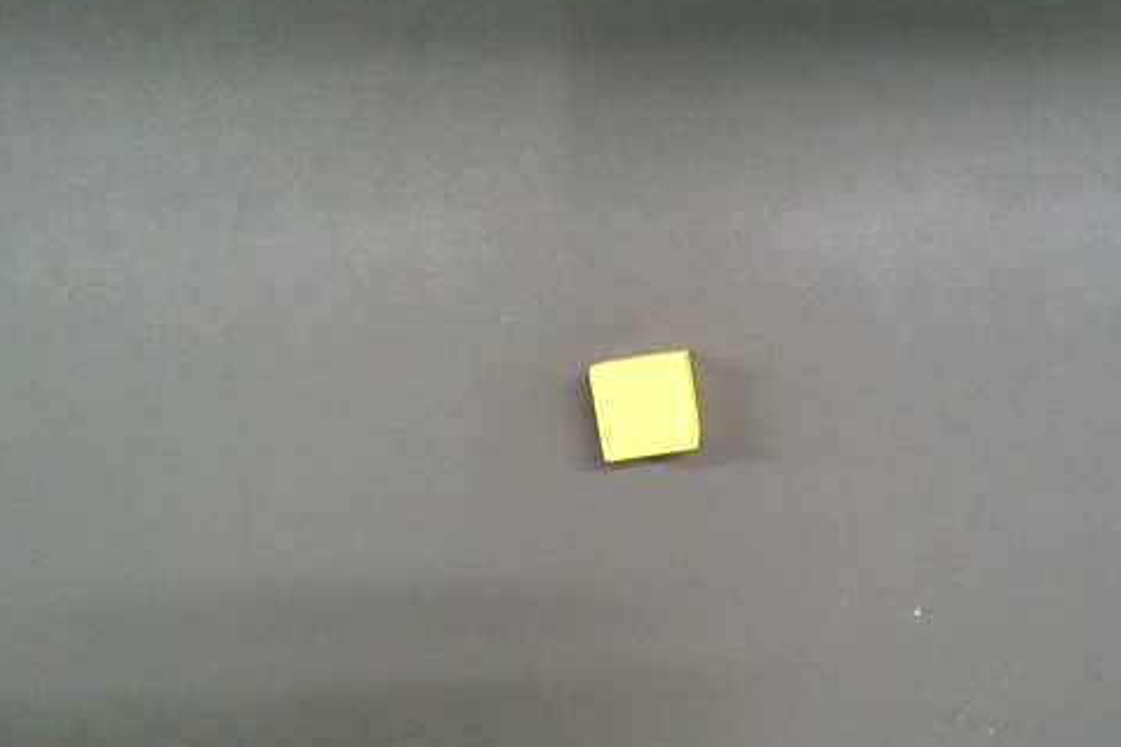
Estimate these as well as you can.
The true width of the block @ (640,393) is 4.9 centimetres.
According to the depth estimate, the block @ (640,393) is 46.2 centimetres from the camera.
